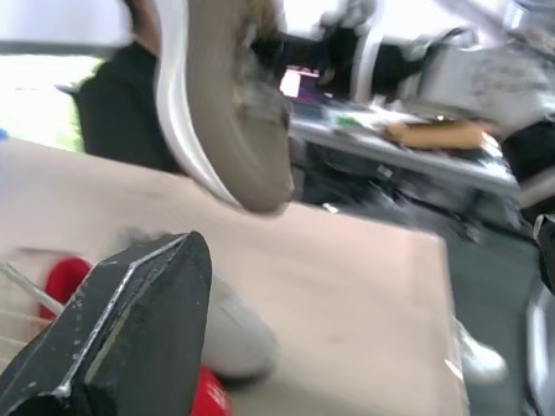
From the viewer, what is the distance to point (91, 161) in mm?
775

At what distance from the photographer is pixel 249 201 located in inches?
13.06

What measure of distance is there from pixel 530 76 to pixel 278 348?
0.269 m

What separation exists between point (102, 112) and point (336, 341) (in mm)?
672

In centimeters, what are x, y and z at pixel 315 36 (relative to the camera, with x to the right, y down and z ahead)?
(2.9, -13.0, 37.2)

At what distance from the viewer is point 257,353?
1.119 ft

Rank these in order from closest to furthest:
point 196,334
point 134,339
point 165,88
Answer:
1. point 134,339
2. point 196,334
3. point 165,88

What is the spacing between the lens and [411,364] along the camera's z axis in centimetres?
38.7

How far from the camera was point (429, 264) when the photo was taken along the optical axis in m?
0.576

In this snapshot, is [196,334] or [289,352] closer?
[196,334]

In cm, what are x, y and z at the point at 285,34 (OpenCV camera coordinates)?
(0.7, -13.2, 37.5)

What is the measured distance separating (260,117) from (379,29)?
10.9 centimetres

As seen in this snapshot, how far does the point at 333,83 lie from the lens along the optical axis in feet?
1.230

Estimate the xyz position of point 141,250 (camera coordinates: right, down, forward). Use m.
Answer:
(-0.022, 0.007, 0.082)

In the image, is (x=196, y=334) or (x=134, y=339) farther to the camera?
(x=196, y=334)

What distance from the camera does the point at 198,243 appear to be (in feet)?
0.316

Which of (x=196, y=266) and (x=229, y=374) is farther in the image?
(x=229, y=374)

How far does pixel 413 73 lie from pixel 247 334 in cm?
22.0

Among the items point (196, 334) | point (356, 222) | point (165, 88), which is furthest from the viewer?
point (356, 222)

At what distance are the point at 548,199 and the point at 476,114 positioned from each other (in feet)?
0.253

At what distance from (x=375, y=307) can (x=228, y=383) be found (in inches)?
6.93

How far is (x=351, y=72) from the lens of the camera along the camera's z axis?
36.5 cm

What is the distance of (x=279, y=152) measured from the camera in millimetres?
351
